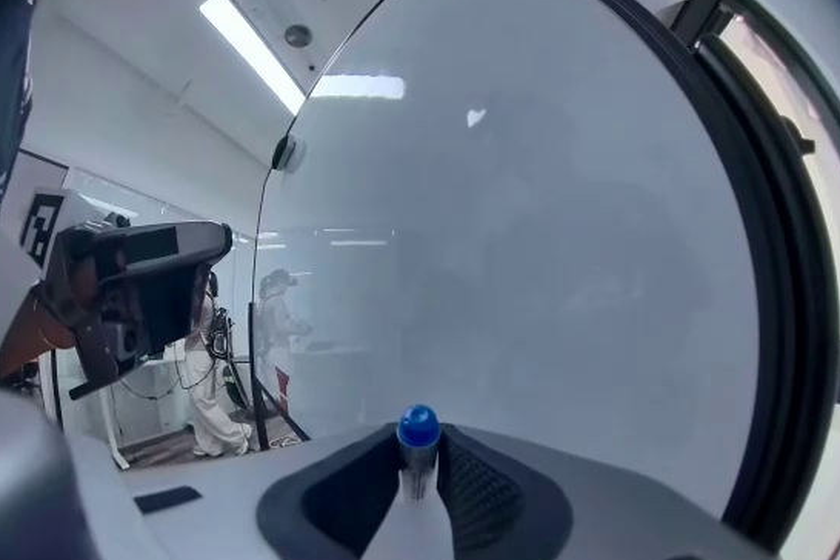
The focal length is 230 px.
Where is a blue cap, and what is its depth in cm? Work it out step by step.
Pixel: (417, 425)
Endpoints: (397, 426), (439, 426)
Size in the image = 439 - 397 = 42 px
Actual size ≈ 1.8 cm
Depth = focal length × actual size / size in the image = 230 × 1.8 / 42 = 9.9 cm
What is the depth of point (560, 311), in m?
0.105
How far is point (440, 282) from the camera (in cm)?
16.1
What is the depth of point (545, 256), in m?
0.110
